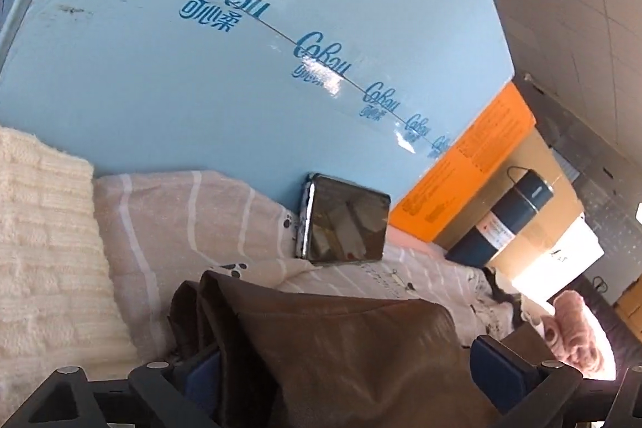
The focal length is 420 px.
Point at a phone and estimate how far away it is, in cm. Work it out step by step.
Pixel: (344, 219)
Opposite edges: (337, 262), (348, 182)
Apparent span = √((348 - 337)² + (262 - 182)²) = 81 px
Physical span ≈ 7.0 cm
Distance from the camera = focal length · physical span / apparent span = 420 · 7.0 / 81 = 36.3 cm
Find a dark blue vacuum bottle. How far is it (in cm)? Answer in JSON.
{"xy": [522, 202], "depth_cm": 63.7}
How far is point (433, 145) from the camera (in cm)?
43.6
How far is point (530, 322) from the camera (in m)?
0.593
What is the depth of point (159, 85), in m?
0.166
